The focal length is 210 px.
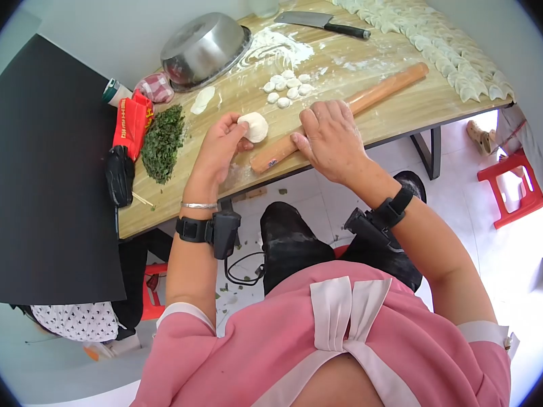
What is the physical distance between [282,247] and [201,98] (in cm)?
43.2

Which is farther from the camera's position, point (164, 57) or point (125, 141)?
point (125, 141)

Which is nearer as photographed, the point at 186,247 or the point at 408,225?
the point at 408,225

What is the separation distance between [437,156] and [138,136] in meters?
1.171

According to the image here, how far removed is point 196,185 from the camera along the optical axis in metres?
0.294

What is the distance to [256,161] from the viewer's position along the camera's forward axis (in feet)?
1.088

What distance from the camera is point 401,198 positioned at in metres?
0.243

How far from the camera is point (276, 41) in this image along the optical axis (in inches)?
16.22

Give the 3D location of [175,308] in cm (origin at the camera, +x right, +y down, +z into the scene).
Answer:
(-13.6, 14.9, 24.7)

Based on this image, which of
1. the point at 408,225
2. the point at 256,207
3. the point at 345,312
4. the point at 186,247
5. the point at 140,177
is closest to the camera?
the point at 345,312

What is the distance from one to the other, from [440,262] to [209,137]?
1.265ft

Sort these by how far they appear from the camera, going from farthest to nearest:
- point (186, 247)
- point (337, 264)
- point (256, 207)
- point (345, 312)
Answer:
point (256, 207), point (337, 264), point (186, 247), point (345, 312)

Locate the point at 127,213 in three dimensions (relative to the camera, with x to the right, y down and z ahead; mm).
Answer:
(-395, 27, 478)

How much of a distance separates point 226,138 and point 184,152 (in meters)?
0.181

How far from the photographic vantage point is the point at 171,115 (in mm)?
454

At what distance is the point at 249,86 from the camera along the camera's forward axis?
40.7 centimetres

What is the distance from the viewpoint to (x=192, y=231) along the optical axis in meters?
0.293

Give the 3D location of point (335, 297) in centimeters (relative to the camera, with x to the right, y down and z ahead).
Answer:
(7.9, 11.6, 23.3)

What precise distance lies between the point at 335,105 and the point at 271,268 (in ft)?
1.290

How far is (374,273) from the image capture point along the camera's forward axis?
1.137 feet

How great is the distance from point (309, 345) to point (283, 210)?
22.70 inches

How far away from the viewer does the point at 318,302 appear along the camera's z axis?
232mm

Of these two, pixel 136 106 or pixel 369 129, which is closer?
pixel 369 129
